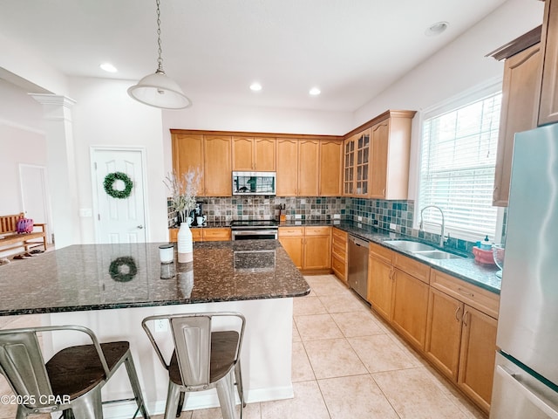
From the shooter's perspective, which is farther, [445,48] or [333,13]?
[445,48]

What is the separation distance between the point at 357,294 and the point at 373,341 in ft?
3.36

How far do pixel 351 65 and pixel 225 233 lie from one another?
293cm

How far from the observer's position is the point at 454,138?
238 cm

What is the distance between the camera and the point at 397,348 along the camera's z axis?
2221 mm

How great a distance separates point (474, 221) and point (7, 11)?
14.6 ft

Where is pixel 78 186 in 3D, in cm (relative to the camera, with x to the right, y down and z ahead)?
(-277, -32, 321)

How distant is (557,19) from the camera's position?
108 centimetres

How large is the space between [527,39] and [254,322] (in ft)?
7.75

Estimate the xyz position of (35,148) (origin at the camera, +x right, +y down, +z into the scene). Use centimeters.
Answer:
(-617, -153, 590)

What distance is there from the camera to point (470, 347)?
1580 millimetres

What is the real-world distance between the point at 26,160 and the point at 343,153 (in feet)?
24.5

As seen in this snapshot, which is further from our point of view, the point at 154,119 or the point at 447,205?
the point at 154,119

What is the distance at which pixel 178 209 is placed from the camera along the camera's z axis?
64.5 inches

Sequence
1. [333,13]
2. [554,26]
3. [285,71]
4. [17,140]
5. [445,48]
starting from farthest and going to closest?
[17,140]
[285,71]
[445,48]
[333,13]
[554,26]

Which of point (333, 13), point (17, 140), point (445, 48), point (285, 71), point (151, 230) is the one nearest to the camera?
point (333, 13)

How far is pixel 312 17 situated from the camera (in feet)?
6.52

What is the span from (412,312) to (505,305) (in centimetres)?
112

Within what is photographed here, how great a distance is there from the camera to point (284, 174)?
4141mm

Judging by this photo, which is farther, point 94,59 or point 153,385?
point 94,59

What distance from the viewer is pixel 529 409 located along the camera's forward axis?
1.02 metres

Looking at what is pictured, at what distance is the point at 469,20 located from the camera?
2.01m

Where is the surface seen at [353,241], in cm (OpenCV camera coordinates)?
(106, 45, 331)
